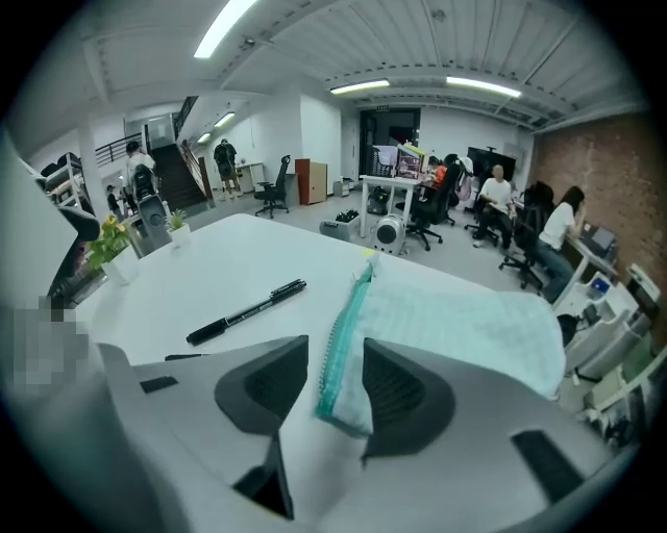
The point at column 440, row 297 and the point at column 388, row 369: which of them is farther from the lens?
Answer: the point at column 440, row 297
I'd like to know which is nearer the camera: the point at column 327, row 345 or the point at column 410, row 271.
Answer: the point at column 327, row 345
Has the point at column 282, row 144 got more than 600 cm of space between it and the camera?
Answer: no
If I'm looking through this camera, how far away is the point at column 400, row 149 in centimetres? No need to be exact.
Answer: 140 cm
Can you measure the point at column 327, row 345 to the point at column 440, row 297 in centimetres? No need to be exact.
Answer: 15 cm
